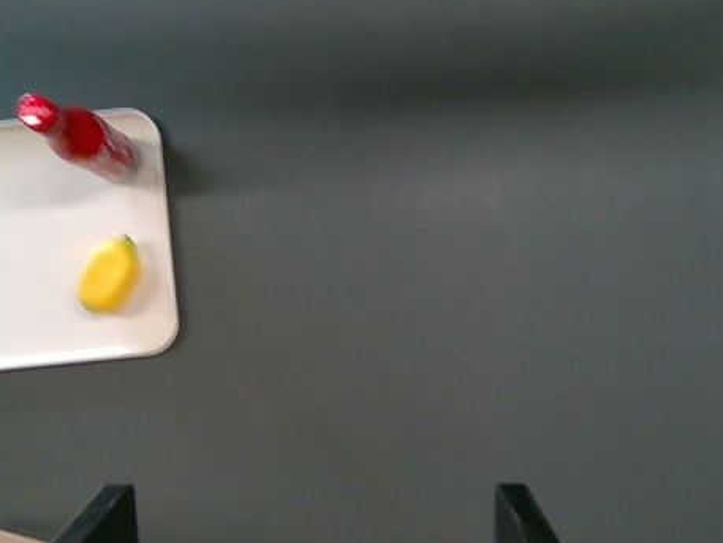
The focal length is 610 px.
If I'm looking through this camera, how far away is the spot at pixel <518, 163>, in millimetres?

Roughly 693 millimetres

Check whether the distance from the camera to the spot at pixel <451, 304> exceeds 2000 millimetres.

Nope

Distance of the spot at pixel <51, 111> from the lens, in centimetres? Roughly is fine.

Roughly 50 centimetres

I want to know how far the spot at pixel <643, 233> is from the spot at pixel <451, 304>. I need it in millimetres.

Roughly 232 millimetres

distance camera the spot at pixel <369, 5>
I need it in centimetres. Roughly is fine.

Roughly 70 centimetres

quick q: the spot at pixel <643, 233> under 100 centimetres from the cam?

Yep

